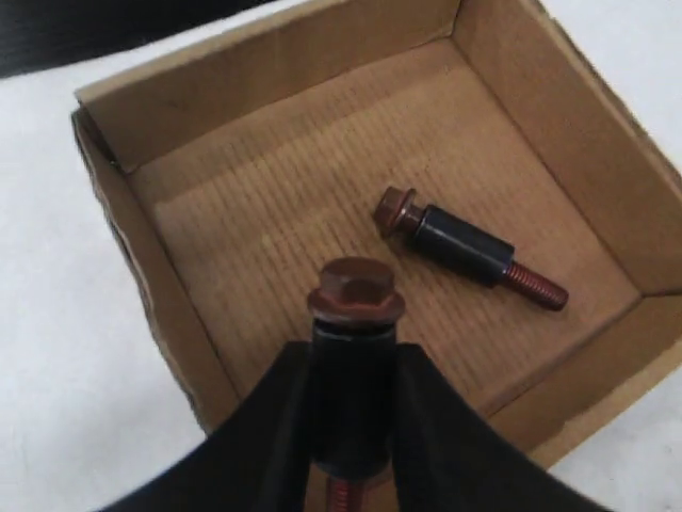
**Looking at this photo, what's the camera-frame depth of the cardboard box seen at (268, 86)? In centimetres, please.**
19.9 centimetres

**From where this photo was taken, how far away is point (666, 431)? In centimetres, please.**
18.9 centimetres

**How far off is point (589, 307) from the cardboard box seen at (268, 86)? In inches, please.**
5.8 inches

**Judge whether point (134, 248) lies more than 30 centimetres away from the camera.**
Nope

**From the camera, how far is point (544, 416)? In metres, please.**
0.162 metres

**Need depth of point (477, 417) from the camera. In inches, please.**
3.4 inches

